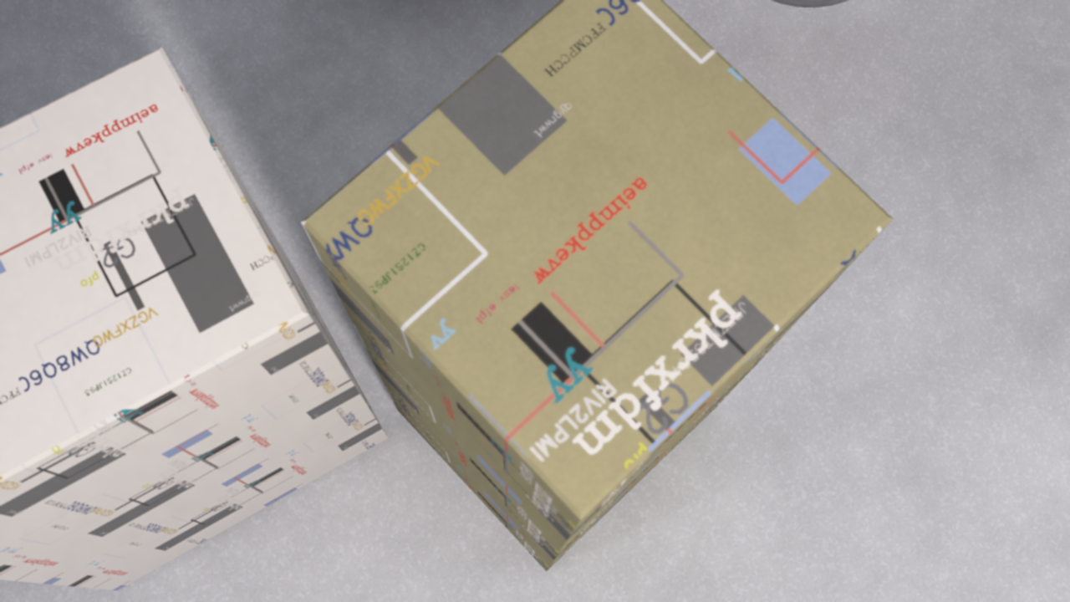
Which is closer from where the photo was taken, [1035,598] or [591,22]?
[591,22]

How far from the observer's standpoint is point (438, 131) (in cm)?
21.9

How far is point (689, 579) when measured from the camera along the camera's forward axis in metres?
0.39

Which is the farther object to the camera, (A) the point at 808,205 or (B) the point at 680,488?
(B) the point at 680,488

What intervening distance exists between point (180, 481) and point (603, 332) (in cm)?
14.1

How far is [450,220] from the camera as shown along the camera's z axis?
0.705ft

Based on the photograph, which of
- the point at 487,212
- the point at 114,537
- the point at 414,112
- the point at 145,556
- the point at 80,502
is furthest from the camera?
the point at 414,112

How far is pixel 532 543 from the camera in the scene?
342mm

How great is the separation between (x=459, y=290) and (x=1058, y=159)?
29.2cm

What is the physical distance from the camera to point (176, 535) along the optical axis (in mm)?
360

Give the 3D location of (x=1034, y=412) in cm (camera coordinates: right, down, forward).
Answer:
(16.1, 3.6, 40.6)

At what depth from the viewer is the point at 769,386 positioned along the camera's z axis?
1.334ft

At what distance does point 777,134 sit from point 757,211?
0.049 ft

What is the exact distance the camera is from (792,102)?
432mm

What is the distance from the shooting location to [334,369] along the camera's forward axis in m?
0.29

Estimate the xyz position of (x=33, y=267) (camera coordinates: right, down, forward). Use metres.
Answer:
(-0.096, -0.006, 0.242)

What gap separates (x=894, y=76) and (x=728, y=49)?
5.8cm
